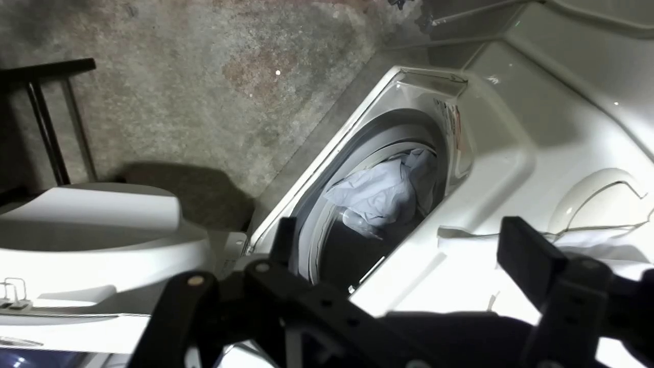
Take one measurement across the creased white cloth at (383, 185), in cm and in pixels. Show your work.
Real size ≈ 16.3 cm
Edges: (375, 166), (398, 221)
Apparent size = √((398 - 375)² + (221 - 166)²) = 60 px
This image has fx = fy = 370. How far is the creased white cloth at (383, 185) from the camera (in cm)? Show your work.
Distance from the camera = focal length × real size / apparent size = 370 × 16.3 / 60 = 100.5 cm
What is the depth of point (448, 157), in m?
0.599
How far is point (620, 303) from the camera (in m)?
0.111
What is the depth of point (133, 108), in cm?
121.8
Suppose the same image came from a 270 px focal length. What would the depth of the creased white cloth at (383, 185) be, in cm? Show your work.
Distance from the camera = focal length × real size / apparent size = 270 × 16.3 / 60 = 73.3 cm
